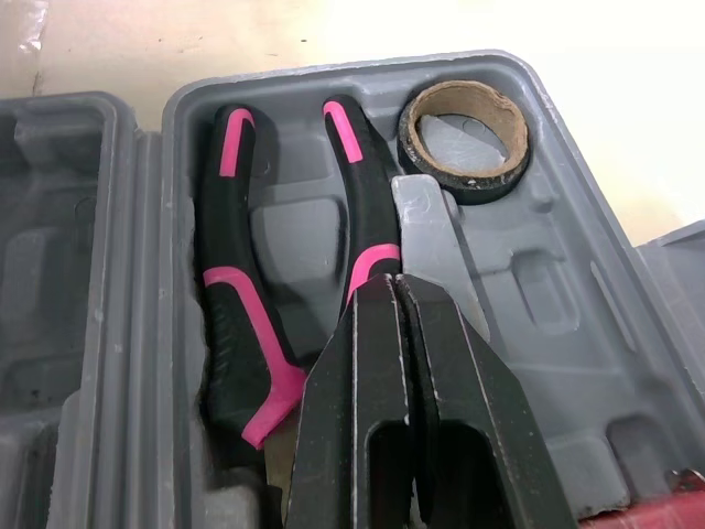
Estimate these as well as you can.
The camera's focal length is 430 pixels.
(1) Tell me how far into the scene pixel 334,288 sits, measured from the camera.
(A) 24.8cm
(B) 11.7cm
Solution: B
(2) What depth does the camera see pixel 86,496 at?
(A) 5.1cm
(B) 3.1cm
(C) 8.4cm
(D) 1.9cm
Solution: C
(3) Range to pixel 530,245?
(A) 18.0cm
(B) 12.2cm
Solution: B
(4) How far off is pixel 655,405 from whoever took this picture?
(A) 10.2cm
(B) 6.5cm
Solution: A
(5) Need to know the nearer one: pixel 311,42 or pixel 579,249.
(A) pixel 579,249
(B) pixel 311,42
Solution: A
